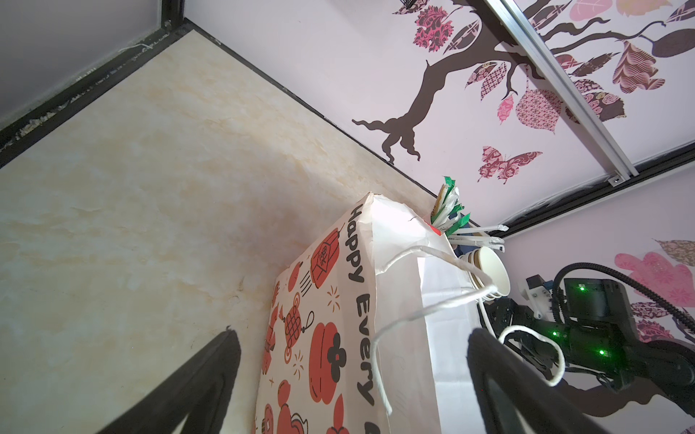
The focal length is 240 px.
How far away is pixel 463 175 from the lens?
33.20 inches

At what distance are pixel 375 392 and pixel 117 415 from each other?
11.13 inches

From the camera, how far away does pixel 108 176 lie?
12.83 inches

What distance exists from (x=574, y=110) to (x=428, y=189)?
17.08 inches

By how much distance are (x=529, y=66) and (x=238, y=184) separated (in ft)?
2.28

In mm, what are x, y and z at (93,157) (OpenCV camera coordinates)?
(-345, -64, 326)

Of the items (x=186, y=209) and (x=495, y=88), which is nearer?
(x=186, y=209)

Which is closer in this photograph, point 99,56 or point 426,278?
point 426,278

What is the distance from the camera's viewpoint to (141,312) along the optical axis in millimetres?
287

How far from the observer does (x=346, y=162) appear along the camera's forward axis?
0.63m

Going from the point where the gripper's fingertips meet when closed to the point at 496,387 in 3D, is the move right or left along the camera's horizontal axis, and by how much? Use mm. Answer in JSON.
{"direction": "right", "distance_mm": 48}

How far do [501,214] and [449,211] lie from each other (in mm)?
659

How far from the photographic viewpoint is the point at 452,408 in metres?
0.21

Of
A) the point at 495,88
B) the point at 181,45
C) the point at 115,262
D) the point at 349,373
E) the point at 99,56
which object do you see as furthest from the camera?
the point at 495,88

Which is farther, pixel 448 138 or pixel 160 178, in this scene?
pixel 448 138

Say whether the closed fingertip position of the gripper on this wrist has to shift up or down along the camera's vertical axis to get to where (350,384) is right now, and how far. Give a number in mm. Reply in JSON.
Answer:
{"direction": "down", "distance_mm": 66}

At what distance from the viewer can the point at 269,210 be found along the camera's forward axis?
446mm

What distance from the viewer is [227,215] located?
15.61 inches

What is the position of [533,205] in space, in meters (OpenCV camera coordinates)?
(0.698, -0.010, 0.928)

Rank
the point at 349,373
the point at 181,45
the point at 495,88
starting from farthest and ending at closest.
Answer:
the point at 495,88
the point at 181,45
the point at 349,373

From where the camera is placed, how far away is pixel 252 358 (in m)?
0.33

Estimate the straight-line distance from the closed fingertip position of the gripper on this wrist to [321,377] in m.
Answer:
0.13

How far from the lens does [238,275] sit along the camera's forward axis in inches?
14.45

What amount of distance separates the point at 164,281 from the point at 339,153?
444 mm

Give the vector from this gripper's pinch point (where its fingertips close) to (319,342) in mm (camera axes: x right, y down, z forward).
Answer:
(-27, 61, 120)

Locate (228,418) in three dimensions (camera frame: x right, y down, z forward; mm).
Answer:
(-146, 236, 290)

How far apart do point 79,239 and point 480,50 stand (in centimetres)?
77.1
